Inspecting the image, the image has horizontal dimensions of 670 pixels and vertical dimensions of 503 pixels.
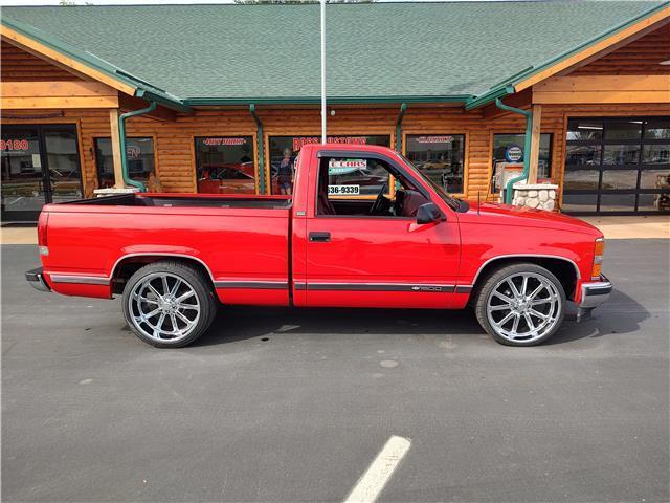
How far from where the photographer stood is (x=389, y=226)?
4160 mm

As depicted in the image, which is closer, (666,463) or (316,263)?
(666,463)

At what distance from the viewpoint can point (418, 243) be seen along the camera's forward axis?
13.6 feet

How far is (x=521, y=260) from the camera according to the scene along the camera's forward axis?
429 cm

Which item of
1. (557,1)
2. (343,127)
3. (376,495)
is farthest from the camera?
(557,1)

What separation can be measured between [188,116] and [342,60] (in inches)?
191

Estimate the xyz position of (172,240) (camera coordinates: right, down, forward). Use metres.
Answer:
(-1.45, -0.10, 4.18)

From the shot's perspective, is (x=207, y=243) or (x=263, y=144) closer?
(x=207, y=243)

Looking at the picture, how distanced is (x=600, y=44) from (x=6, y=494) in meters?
11.3

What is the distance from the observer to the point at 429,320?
16.6 feet

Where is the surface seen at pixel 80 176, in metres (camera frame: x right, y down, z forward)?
(-7.32, -2.15, 13.44)

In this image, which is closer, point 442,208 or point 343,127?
point 442,208

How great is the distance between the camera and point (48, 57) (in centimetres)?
947

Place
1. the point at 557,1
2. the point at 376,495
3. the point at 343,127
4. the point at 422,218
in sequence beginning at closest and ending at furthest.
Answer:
1. the point at 376,495
2. the point at 422,218
3. the point at 343,127
4. the point at 557,1

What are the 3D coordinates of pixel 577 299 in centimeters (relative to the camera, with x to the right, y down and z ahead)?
(220, 43, 425)

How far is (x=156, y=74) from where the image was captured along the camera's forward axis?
13.0 meters

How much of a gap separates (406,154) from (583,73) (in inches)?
184

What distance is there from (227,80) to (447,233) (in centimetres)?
1047

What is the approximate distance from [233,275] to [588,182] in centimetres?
1275

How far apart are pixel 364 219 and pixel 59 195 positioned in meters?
12.6

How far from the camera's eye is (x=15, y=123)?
13055 millimetres

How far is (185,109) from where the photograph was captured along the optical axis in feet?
39.2

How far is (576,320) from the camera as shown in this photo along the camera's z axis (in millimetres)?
4324
